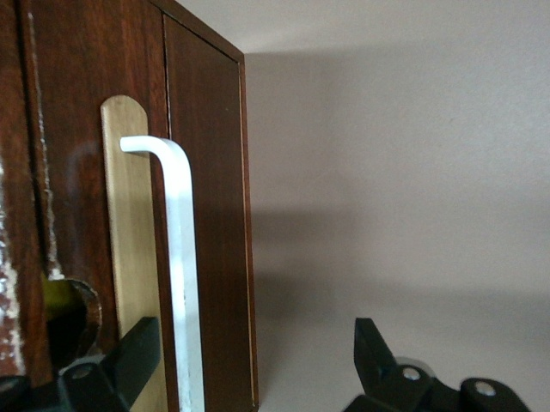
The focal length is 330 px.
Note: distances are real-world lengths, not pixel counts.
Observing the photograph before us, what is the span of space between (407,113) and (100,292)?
24.3 cm

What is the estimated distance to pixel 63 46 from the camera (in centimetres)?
13.7

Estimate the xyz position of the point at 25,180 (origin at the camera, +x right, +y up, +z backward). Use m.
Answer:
(-0.095, 0.011, -0.124)

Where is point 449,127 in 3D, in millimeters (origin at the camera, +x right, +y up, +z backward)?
(132, 63, -253)

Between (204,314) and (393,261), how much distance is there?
0.517 ft

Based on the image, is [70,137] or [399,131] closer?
[70,137]

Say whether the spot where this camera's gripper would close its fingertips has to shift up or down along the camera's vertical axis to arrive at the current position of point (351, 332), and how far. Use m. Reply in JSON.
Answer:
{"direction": "down", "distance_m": 0.047}

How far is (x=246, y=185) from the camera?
0.311 meters

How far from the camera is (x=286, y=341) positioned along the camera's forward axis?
31.9 cm

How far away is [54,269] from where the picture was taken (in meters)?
0.135

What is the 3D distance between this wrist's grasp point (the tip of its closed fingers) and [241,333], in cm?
14.7

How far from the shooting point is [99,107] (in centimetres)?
15.5

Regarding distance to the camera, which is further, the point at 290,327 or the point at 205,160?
the point at 290,327

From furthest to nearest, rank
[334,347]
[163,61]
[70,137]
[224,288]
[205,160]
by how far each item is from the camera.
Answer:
[334,347], [224,288], [205,160], [163,61], [70,137]

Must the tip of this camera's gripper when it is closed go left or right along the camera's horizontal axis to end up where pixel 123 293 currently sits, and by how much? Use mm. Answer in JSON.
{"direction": "left", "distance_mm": 67}

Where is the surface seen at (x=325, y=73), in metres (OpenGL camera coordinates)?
(0.040, 0.116, -0.281)

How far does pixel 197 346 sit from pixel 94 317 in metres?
0.052

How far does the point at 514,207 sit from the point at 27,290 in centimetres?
29.6

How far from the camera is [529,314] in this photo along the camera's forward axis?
0.246 meters

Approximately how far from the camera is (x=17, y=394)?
100mm

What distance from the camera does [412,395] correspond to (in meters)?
0.097

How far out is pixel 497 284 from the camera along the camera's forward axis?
0.826 ft

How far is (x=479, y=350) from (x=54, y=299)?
11.45 inches

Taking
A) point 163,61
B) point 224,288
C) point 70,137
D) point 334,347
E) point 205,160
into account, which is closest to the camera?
point 70,137

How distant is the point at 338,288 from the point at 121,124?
0.714 ft

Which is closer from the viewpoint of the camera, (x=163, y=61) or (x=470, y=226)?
(x=163, y=61)

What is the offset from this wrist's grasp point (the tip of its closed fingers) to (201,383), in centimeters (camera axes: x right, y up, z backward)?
(-3.0, -2.9, -1.0)
